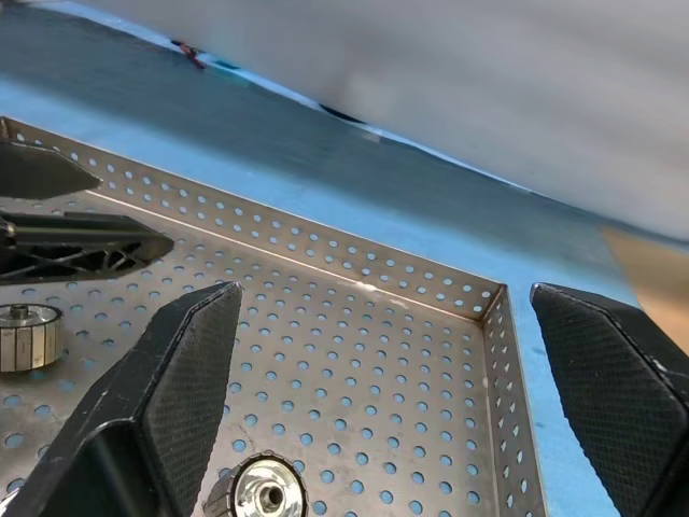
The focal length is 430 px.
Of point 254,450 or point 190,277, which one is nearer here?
point 254,450

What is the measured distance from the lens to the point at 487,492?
21.2cm

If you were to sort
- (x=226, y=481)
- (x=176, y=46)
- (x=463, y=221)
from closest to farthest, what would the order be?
1. (x=226, y=481)
2. (x=463, y=221)
3. (x=176, y=46)

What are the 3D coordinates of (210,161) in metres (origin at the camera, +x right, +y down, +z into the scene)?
(-0.130, -0.100, 0.424)

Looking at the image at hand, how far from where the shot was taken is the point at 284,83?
2.091ft

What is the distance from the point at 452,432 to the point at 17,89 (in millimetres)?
525

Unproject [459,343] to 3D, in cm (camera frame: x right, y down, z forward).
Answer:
(8.3, 5.8, 30.0)

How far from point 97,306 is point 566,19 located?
21.26 inches

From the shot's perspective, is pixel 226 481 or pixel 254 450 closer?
pixel 226 481

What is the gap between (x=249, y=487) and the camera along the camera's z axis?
16.1 cm

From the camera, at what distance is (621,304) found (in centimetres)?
7.9

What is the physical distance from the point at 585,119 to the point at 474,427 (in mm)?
451

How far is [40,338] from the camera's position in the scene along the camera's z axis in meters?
0.192

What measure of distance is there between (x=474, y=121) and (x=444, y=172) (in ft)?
0.264

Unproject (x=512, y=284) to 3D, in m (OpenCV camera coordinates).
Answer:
(0.156, 0.022, 0.385)

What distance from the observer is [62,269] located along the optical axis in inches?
6.45

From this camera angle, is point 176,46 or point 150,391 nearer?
point 150,391

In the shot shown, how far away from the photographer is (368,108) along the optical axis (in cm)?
60.6

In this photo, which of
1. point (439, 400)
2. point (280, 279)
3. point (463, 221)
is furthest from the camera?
point (463, 221)

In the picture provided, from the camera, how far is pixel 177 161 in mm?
407

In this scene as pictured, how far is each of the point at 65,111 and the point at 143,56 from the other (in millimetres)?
252

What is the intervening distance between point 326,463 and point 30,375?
0.148 metres

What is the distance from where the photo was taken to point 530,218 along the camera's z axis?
519mm
